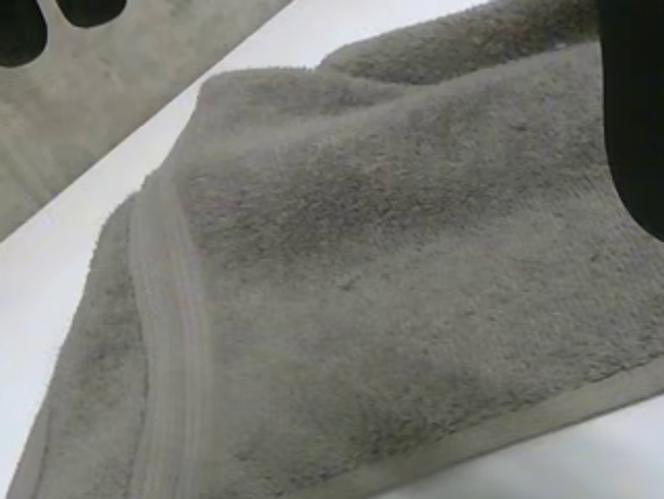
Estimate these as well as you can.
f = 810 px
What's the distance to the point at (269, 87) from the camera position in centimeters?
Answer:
39.3 centimetres.
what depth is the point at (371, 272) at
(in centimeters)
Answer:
31.3 centimetres.
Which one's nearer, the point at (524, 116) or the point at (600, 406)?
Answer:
The point at (600, 406).
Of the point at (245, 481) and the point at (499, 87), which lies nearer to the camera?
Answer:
The point at (245, 481).
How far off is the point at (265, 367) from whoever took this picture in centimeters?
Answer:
30.7 centimetres.
